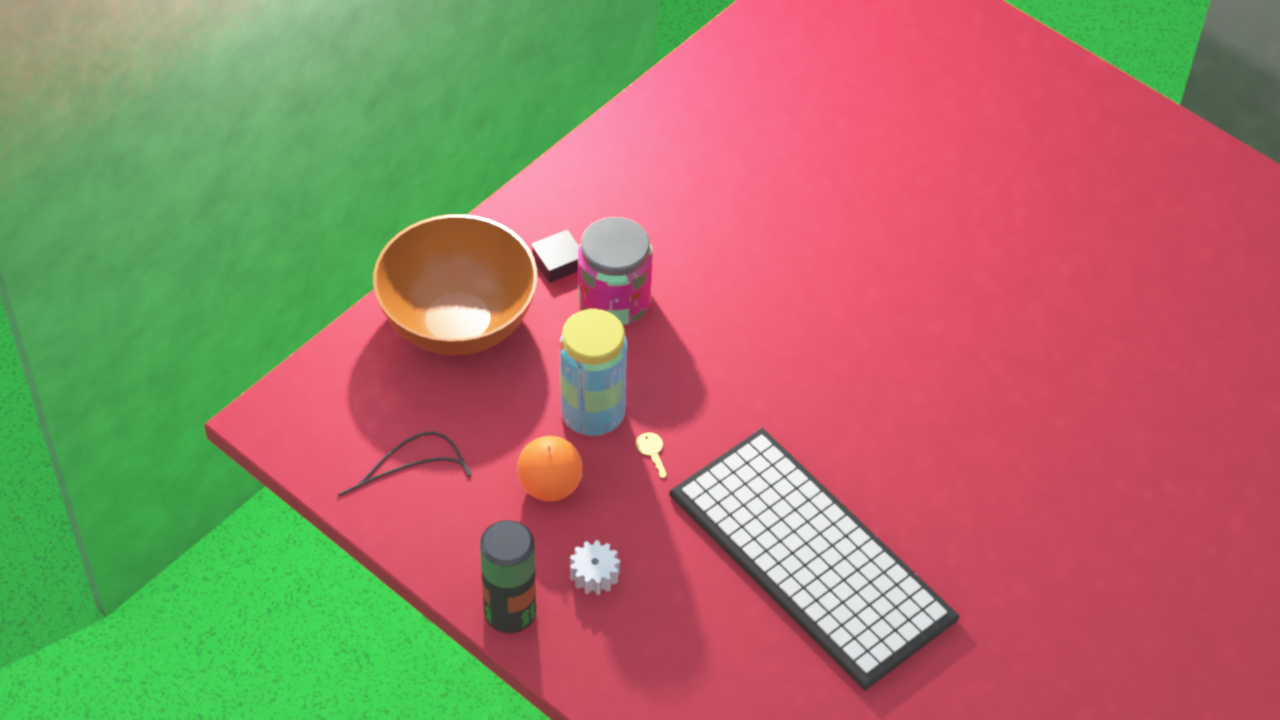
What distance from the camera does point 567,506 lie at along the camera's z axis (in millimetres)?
2486

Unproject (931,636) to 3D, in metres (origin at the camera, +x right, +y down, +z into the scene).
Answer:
(0.292, 0.277, 2.385)

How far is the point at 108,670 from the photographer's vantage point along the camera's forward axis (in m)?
3.209

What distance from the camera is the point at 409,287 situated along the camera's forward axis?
2635 millimetres

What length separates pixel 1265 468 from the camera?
2534 millimetres

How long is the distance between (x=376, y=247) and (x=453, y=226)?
0.649 metres

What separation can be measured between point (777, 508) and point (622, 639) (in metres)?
0.219

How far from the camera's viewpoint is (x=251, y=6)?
2.750 meters

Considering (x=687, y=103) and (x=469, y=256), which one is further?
(x=687, y=103)

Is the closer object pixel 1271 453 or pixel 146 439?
pixel 1271 453

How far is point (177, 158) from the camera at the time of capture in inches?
110.35

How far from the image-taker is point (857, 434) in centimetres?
255.0

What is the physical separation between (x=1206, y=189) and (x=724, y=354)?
0.622 m

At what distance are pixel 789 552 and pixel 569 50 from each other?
1.160 meters

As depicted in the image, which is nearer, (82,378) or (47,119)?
(47,119)

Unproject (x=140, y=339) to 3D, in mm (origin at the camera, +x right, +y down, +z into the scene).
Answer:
(-620, -25, 2952)

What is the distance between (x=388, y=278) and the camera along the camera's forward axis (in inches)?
102.75

